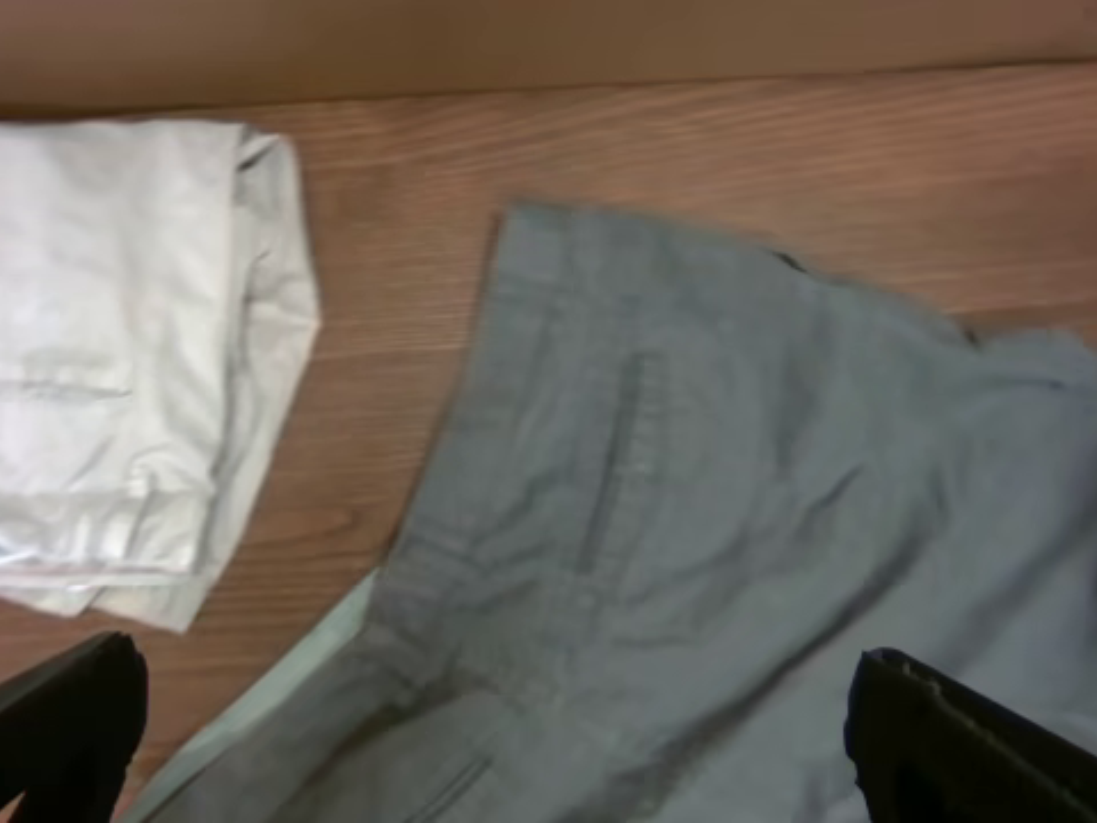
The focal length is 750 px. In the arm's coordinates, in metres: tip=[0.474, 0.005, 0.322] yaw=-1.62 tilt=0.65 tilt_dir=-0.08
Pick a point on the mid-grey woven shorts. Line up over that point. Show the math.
Mid-grey woven shorts: at (764, 478)
Spot straight below the gripper: (484, 583)
Gap right in the image ≈ 0.160 m
Gap up in the image ≈ 0.060 m
Image right, in the arm's axes = (cos(yaw), sin(yaw)) = (cos(-1.62), sin(-1.62)) = (-0.049, -0.999)
Image up, in the arm's axes = (-sin(yaw), cos(yaw)) = (0.999, -0.049)
Move = gap right · image right + gap up · image up = 0.160 · (-0.049, -0.999) + 0.060 · (0.999, -0.049) = (0.052, -0.163) m
Target = tip + move = (0.474, 0.005) + (0.052, -0.163) = (0.526, -0.158) m
Distance to move = √(0.052² + (-0.163)²) = 0.171 m
Lined up before the move (within 0.02 m)? 0.171 ≥ 0.02, so no
